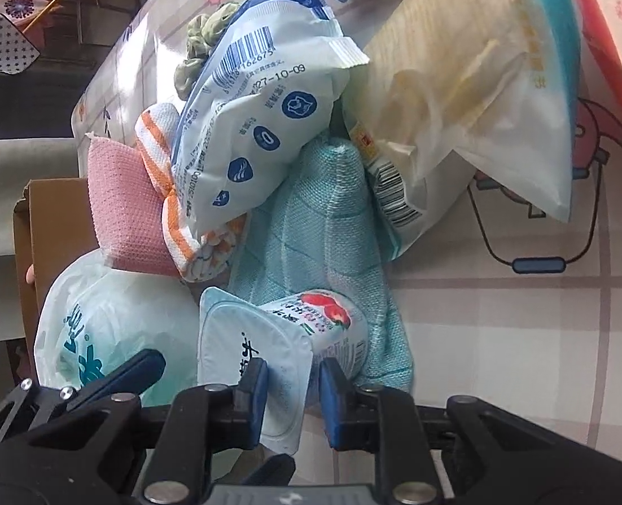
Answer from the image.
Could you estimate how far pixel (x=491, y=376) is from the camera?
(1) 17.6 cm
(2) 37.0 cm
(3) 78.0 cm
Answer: 1
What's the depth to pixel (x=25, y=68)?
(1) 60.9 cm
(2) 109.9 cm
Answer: 2
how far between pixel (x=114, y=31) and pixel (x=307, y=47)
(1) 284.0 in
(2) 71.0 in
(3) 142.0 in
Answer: 2
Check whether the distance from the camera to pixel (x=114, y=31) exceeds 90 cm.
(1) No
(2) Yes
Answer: 2
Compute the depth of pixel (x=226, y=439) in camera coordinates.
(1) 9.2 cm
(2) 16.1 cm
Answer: 1
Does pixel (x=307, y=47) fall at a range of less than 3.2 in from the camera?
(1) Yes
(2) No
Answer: 2
